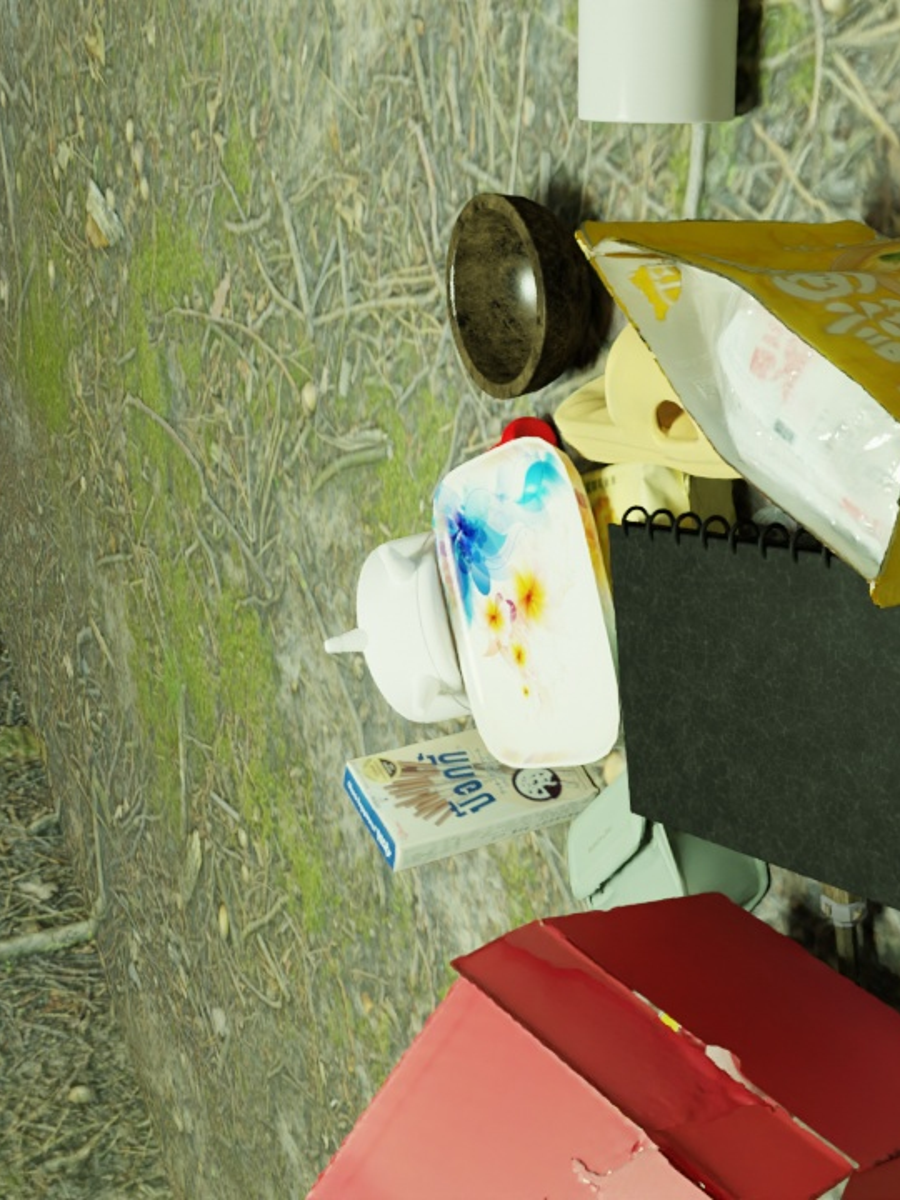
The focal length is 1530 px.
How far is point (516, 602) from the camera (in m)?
0.888
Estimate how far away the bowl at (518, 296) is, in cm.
92.5
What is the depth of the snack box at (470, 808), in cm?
101.4
